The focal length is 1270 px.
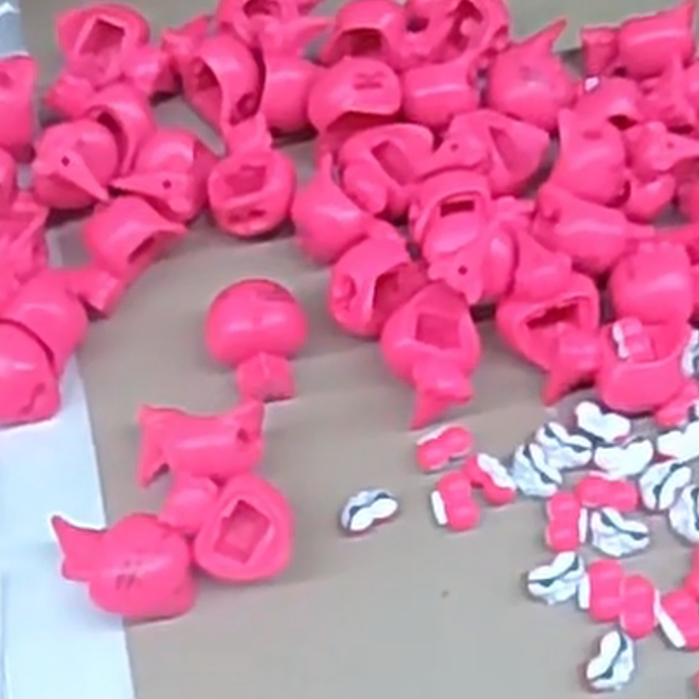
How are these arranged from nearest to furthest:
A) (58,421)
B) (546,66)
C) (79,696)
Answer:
(79,696) < (58,421) < (546,66)

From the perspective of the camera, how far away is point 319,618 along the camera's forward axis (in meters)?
0.312

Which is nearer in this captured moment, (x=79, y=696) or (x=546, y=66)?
(x=79, y=696)

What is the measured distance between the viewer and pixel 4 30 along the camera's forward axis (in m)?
0.403

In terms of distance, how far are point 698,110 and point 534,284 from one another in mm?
80

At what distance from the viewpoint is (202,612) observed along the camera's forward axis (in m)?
0.311

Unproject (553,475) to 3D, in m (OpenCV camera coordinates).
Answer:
(0.051, 0.032, 0.325)

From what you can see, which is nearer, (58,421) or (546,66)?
(58,421)

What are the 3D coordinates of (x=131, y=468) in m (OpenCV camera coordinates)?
(-0.057, 0.031, 0.331)

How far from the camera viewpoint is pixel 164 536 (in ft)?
0.986

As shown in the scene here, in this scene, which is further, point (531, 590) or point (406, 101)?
point (406, 101)

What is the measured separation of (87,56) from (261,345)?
107 mm

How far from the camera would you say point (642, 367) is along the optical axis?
325 millimetres

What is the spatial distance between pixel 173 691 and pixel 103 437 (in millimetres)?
72

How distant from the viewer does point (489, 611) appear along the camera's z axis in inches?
12.31

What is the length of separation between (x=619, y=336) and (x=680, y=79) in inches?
3.26

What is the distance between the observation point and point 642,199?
35.4cm

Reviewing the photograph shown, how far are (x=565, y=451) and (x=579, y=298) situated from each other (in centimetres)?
4.0

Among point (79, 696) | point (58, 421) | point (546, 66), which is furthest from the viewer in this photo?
point (546, 66)

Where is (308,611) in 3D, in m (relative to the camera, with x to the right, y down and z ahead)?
(-0.010, 0.065, 0.312)

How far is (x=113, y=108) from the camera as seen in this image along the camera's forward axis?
35.7cm

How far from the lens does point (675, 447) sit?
327 millimetres
